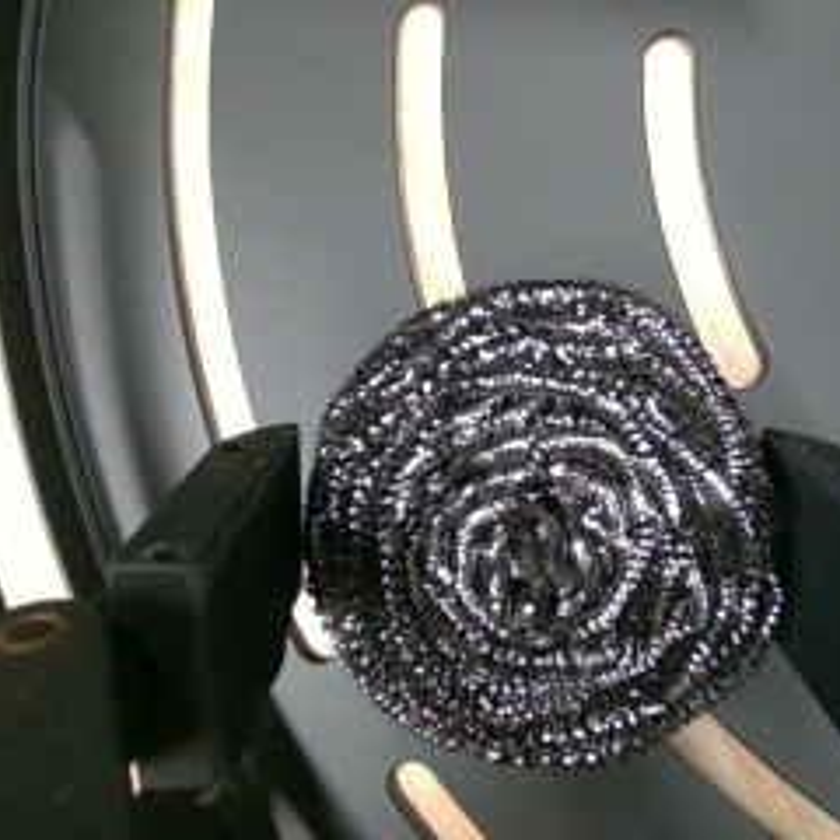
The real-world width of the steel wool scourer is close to 4.7 cm.
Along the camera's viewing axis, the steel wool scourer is 7.1 cm out.
